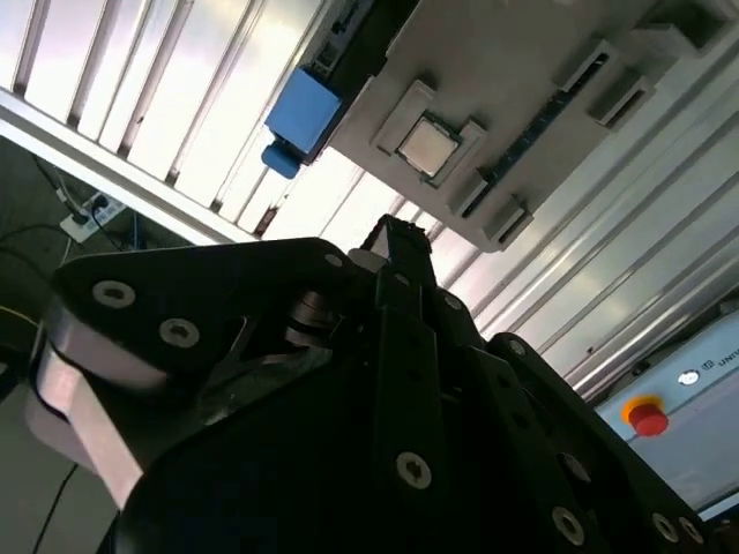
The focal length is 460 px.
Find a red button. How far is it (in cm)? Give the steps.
Position in the image: (650, 421)
Endpoints: (648, 404), (648, 435)
Apparent span = 435 - 404 = 31 px
Physical span: about 2.7 cm
Depth = focal length * physical span / apparent span = 460 * 2.7 / 31 = 40.1 cm
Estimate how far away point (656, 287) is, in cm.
39.9
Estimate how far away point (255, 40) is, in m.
0.31
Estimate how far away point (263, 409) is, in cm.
7.1
